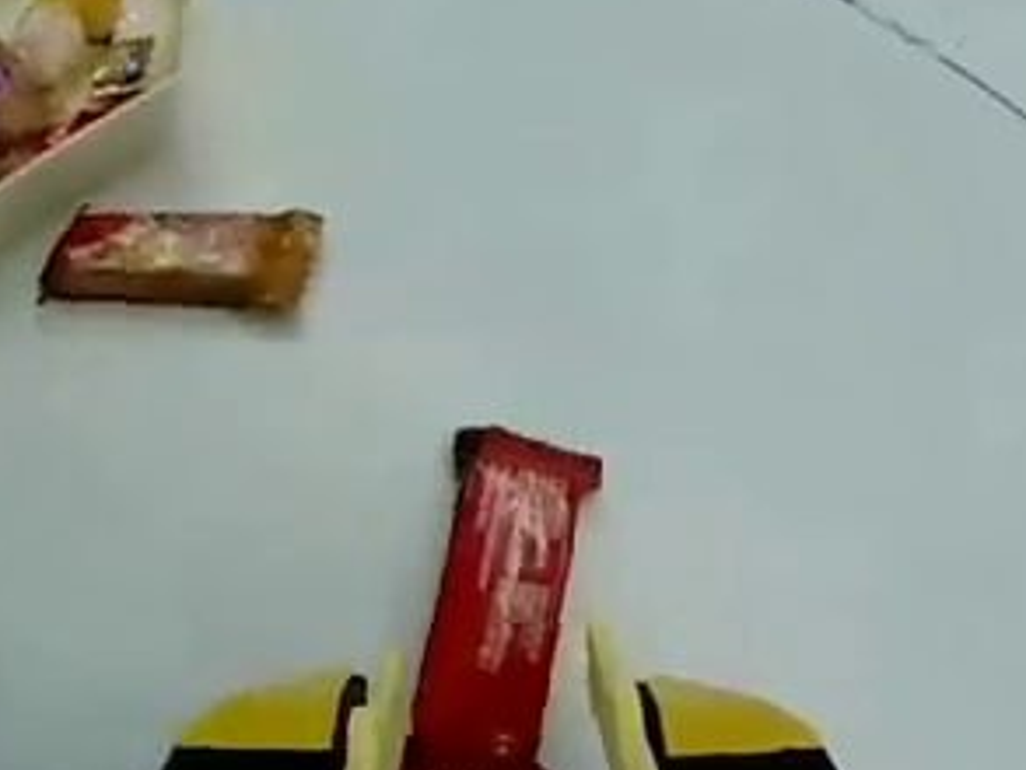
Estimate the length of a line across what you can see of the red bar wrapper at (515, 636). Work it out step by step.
Real size: about 2.7 cm
Edges: (432, 622), (560, 644)
Apparent size = sqrt((560 - 432)^2 + (644 - 622)^2) = 130 px
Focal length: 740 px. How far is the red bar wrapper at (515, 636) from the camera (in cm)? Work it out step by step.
Distance = focal length * real size / apparent size = 740 * 2.7 / 130 = 15.4 cm
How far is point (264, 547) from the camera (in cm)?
16.8
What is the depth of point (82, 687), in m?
0.14
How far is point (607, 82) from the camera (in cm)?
27.1
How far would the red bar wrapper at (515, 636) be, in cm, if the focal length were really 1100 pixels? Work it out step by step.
Distance = focal length * real size / apparent size = 1100 * 2.7 / 130 = 22.8 cm
